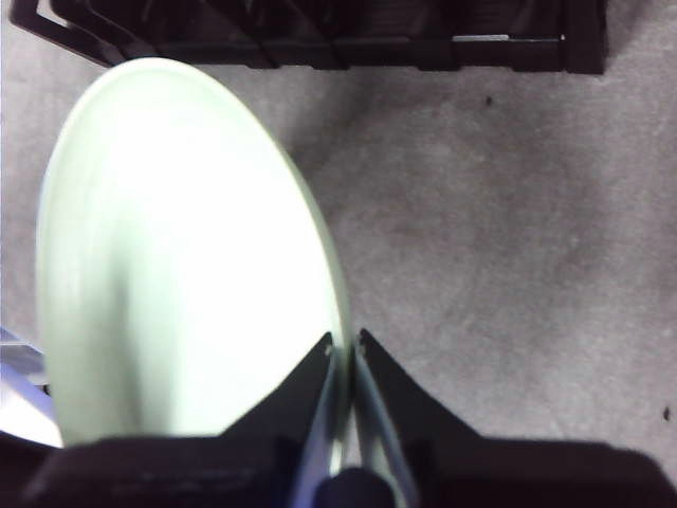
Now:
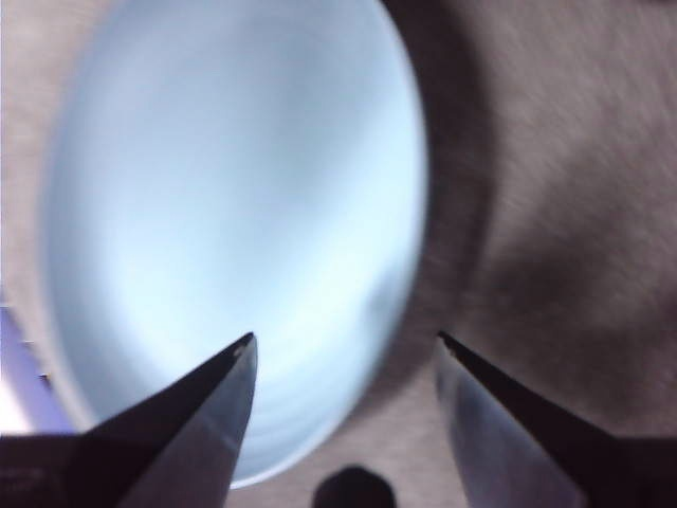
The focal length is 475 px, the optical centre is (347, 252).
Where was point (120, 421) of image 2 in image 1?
on the gripper
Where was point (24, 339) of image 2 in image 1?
[33, 353]
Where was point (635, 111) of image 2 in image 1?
[290, 109]
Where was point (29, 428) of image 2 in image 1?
[42, 412]
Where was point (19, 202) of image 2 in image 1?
[20, 268]
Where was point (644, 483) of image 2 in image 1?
on the gripper
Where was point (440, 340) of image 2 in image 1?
on the gripper
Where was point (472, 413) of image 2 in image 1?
on the gripper
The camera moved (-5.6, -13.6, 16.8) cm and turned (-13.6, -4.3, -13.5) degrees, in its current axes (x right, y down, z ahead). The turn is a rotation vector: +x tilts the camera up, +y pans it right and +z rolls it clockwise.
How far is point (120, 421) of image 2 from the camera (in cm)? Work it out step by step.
Match in image 1: it moves with the camera, so can't triangulate
Depth by eye ≈ 8.3 cm
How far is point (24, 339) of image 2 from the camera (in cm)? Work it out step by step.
Match in image 1: (33, 353)
Lens distortion: small
With the camera's turn undone = (33, 353) rotated by (13.6, 4.3, 13.5) degrees = (82, 170)
Shift in y = 170 - 339 = -169 px
Pixels from centre = 170 - 252 = -82 px
Depth = (focal length * move down - pixels from centre * move ahead) / shift = (475 * (-13.6) - (-82) * 16.8) / (-169) = (-6460 - (-1377.6)) / (-169) = -5082.4 / (-169) = 30.1 cm
